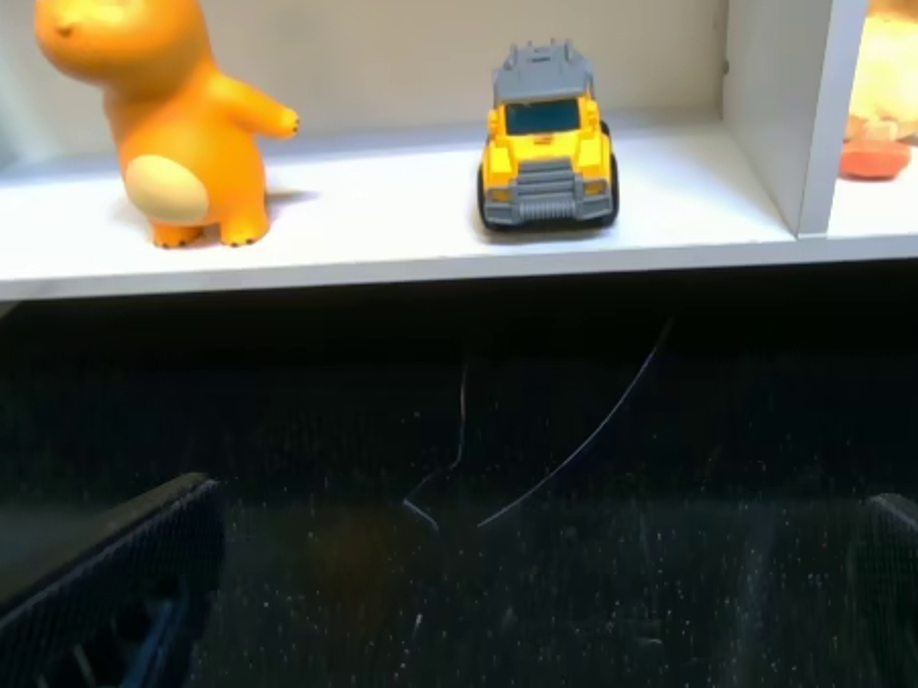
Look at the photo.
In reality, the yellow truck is 5.5 cm wide.
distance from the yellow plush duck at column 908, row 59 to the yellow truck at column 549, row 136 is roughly 18.6 cm
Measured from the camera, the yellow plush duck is 31.7 cm away.
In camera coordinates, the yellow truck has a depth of 28.4 cm.
